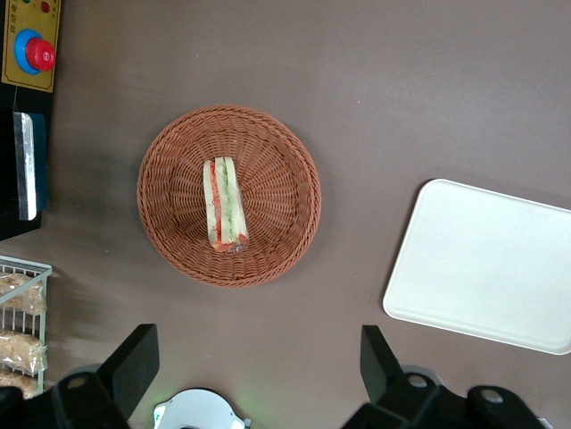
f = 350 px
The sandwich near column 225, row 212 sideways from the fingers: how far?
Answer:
Left 7.7 cm.
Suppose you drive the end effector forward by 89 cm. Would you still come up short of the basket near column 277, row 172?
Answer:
No.
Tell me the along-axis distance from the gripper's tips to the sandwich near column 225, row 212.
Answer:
34.8 cm.
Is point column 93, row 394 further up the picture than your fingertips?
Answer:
No.
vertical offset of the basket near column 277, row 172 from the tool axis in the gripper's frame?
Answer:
Up 6.1 cm.
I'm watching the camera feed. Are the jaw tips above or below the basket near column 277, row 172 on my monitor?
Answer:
Below.
